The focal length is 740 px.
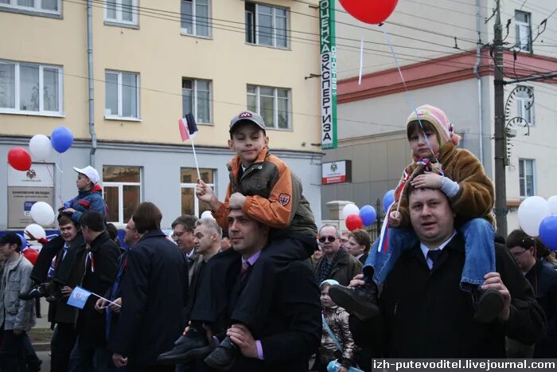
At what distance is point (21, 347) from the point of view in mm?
10375

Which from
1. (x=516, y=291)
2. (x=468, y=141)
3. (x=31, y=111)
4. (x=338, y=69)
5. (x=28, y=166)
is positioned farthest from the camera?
(x=338, y=69)

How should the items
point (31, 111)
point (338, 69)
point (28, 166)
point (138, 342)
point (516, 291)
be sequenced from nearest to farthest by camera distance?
point (516, 291) < point (138, 342) < point (28, 166) < point (31, 111) < point (338, 69)

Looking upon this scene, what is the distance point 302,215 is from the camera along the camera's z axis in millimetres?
4625

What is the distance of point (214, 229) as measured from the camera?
7504 mm

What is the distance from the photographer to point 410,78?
110ft

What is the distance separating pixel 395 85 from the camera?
33750 mm

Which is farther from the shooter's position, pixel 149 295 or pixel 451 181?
pixel 149 295

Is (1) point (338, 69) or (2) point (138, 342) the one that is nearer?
(2) point (138, 342)

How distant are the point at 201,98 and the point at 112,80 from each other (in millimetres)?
3224

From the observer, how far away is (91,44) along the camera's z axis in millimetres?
22109

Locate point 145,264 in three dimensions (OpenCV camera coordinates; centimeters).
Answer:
(-116, 69, 645)

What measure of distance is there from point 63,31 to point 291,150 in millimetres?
8982

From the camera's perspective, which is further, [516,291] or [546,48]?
[546,48]

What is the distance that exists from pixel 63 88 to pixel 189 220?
47.5 feet

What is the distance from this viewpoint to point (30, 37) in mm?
21281

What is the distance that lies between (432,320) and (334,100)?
906 inches

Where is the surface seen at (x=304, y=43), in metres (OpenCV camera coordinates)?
(0.93, -5.14, 26.69)

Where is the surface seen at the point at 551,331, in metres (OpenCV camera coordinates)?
(2.46, 1.31, 6.66)

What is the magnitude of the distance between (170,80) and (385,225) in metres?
20.6

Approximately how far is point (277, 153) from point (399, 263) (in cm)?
2237

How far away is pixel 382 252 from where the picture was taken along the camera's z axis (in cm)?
402

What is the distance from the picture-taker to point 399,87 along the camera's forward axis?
33.4 m
